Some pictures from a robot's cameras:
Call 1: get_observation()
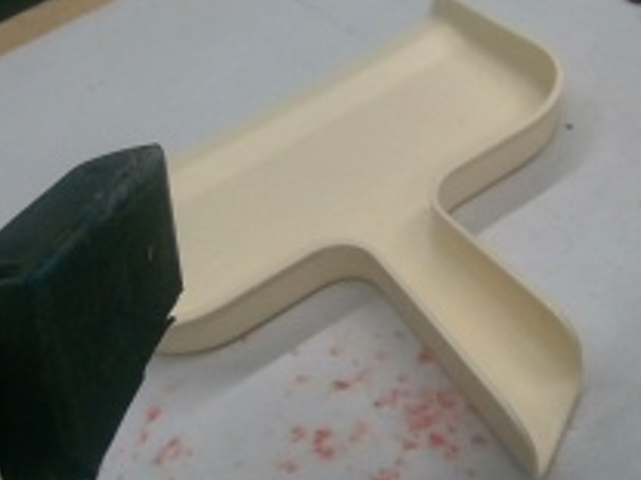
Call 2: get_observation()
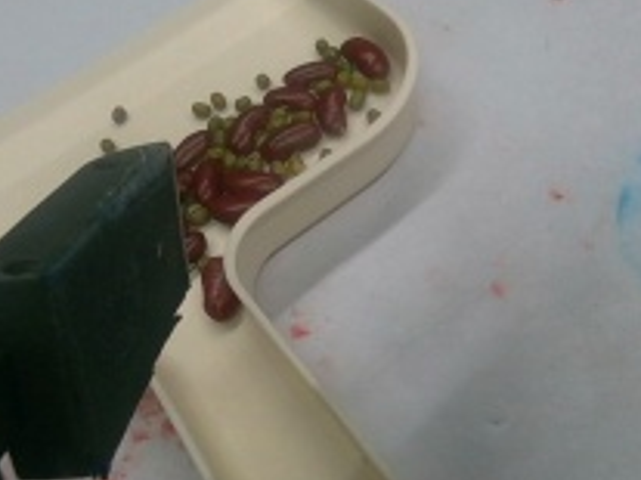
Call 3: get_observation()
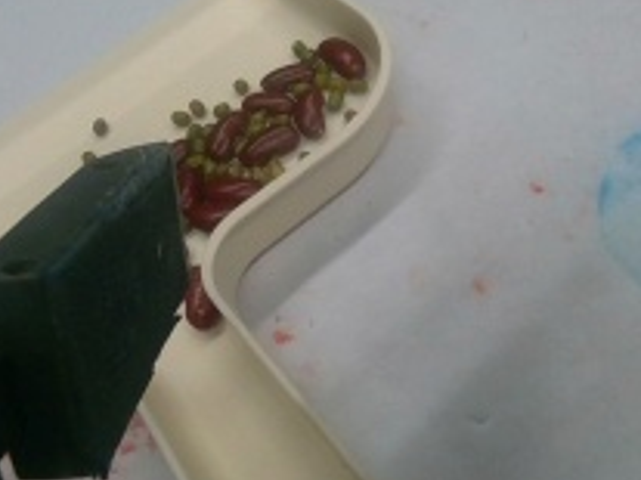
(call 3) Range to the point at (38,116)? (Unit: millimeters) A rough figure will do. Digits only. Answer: 215
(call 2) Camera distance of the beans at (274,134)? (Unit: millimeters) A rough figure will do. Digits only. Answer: 181
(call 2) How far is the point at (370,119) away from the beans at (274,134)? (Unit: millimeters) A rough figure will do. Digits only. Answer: 26
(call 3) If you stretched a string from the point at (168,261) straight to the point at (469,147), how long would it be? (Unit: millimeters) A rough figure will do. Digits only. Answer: 92
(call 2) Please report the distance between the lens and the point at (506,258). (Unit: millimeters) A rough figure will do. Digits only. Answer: 151
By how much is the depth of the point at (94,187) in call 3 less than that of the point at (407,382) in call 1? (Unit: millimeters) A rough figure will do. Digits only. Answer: 88
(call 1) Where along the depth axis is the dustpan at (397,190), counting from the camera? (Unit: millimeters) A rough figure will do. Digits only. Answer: 229
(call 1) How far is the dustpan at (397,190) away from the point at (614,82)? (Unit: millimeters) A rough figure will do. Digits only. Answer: 92
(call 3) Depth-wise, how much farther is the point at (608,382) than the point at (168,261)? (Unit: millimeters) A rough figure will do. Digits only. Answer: 26
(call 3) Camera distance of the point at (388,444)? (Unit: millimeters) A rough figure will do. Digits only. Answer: 135
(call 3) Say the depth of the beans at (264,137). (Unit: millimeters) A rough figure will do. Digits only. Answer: 180
